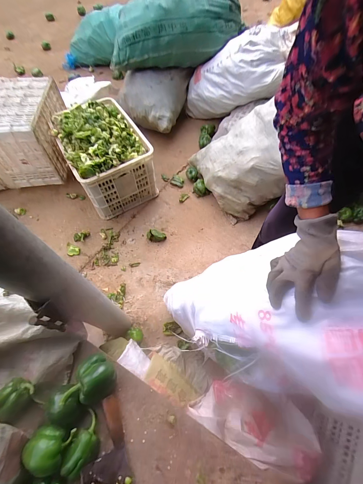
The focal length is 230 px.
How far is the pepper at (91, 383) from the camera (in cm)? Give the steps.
Edge pixels: (59, 405), (112, 363)
Real size ~ 15.0 cm
Size in pixels = sqrt((112 - 59)**2 + (405 - 363)**2) = 68 px
Depth = focal length * real size / size in pixels = 230 * 15.0 / 68 = 50.7 cm
